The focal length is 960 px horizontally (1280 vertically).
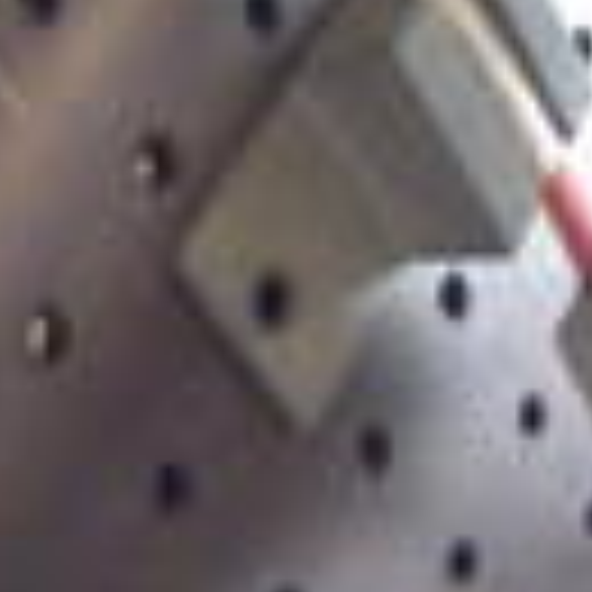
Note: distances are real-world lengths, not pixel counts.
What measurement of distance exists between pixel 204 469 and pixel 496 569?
0.191 feet

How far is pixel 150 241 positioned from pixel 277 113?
23 millimetres

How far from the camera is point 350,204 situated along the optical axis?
0.473 feet

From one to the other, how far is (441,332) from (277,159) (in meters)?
0.038

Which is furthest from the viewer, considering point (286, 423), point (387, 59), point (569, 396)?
point (569, 396)

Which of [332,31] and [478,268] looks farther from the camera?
[478,268]

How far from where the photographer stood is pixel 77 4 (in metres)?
0.126

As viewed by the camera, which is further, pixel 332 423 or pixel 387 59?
pixel 332 423

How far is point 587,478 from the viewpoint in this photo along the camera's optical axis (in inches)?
6.89

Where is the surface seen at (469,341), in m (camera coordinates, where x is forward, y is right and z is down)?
(0.160, 0.029, 0.006)

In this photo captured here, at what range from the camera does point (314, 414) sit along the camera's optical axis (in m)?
0.141

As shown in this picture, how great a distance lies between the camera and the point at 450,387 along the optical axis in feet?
0.519

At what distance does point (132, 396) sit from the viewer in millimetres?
131

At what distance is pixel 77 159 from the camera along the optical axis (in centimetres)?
12.7

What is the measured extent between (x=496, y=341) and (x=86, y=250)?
0.240ft

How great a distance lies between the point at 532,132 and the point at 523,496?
0.205 feet

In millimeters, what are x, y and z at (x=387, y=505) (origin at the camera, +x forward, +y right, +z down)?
(152, 14, 25)

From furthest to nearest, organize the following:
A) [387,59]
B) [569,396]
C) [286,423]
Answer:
1. [569,396]
2. [286,423]
3. [387,59]

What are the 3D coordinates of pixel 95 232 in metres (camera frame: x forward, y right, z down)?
(0.128, -0.027, -0.006)

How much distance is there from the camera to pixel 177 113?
134 millimetres

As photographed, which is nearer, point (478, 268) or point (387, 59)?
point (387, 59)

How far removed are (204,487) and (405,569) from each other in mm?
38

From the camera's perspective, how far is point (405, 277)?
0.154 m
